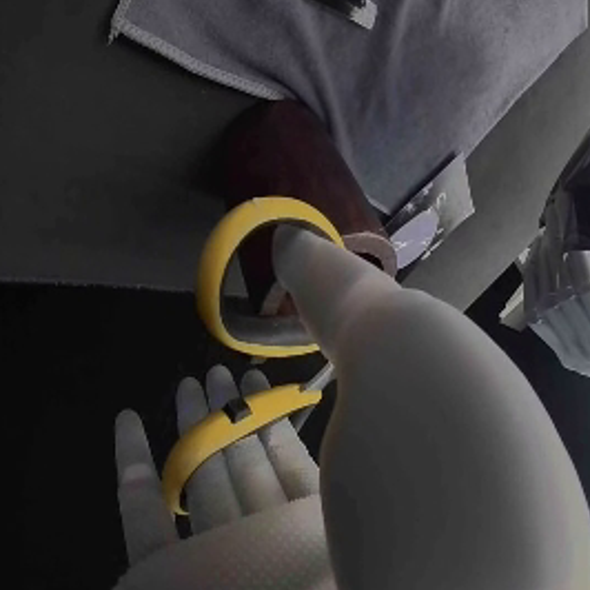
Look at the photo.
more distant of point column 384, row 69 / point column 158, row 116:
Point column 384, row 69
point column 422, row 125 distance from viewpoint:
23.9 centimetres
point column 517, row 120 depth value:
26.9 centimetres
point column 220, row 109 z distance from camera:
17.8 centimetres
point column 331, row 158 distance from lens:
15.9 centimetres
distance camera to point column 404, row 92:
21.0 centimetres
point column 404, row 92 → point column 220, row 109 length:
13.9 centimetres
